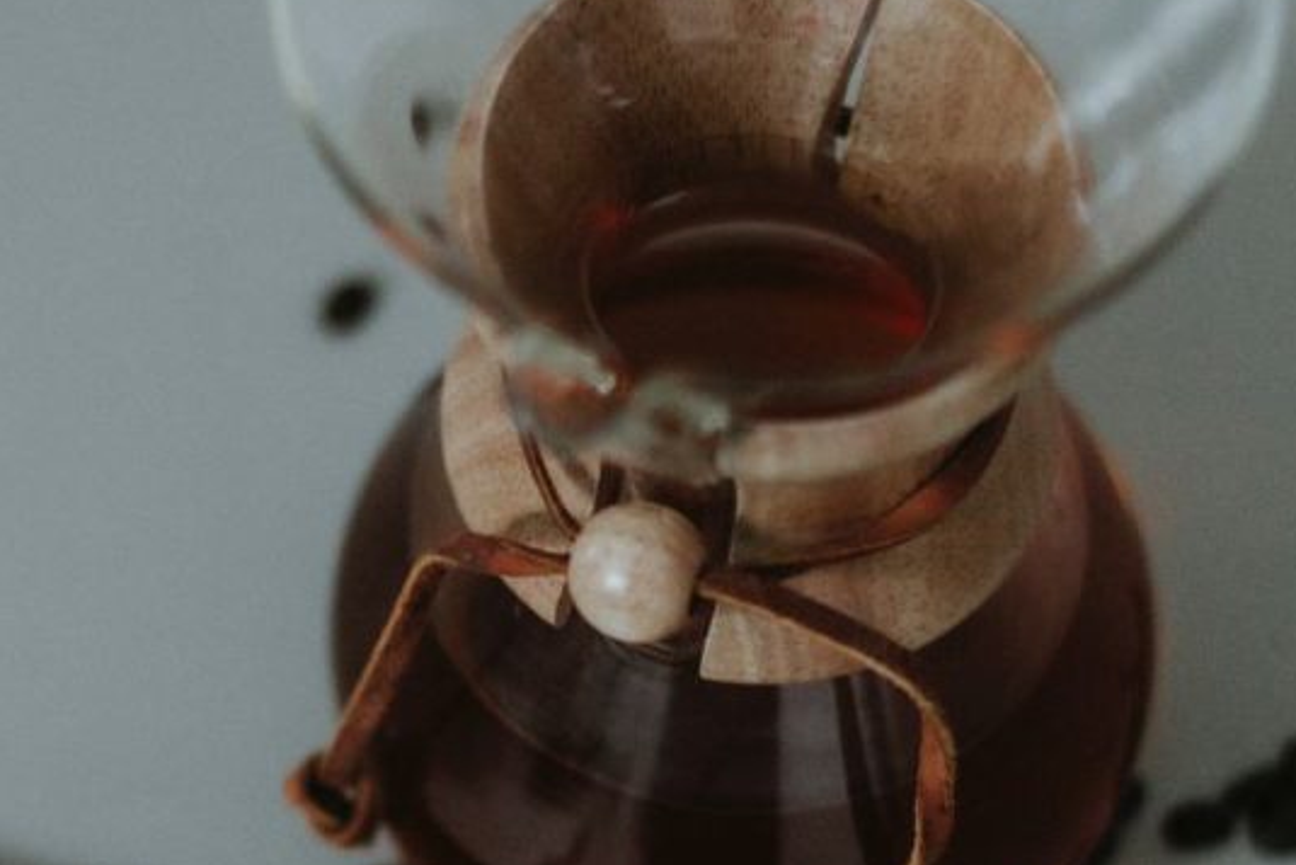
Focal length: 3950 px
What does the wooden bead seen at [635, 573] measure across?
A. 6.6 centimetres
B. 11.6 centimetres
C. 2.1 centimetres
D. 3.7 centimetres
C.

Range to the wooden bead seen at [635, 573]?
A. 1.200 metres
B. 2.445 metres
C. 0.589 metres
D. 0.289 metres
C.

